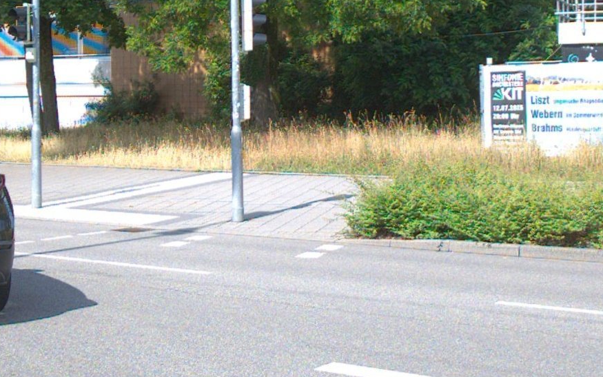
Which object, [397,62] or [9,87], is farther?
[9,87]

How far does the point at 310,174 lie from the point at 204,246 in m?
8.39

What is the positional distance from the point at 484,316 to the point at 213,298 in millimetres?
2272

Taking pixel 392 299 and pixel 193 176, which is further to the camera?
pixel 193 176

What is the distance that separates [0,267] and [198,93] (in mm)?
32886

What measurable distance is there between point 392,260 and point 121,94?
30.0 metres

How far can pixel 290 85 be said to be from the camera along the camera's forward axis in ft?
121

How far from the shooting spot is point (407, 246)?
13.5 m

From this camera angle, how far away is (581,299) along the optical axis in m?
9.71

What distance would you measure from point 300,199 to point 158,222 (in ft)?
9.13

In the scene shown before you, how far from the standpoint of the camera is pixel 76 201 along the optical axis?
61.7 ft

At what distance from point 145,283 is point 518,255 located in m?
4.40

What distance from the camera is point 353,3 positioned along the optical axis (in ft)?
80.4

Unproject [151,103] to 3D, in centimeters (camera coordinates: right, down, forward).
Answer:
(-556, -298, 4079)

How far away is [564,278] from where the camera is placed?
10849mm

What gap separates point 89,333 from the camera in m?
7.92

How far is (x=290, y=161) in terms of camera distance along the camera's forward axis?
76.0ft

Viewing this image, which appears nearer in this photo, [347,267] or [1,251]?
[1,251]

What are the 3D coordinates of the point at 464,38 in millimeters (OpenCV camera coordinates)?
(4420, -3876, 30542)

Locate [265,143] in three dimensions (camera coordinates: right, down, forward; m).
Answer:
(-0.83, -1.00, 25.70)

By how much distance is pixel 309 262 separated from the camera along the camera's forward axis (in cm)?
1194

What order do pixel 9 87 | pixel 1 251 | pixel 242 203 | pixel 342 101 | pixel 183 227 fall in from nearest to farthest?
pixel 1 251 → pixel 183 227 → pixel 242 203 → pixel 342 101 → pixel 9 87

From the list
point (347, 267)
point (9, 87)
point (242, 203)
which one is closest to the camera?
point (347, 267)
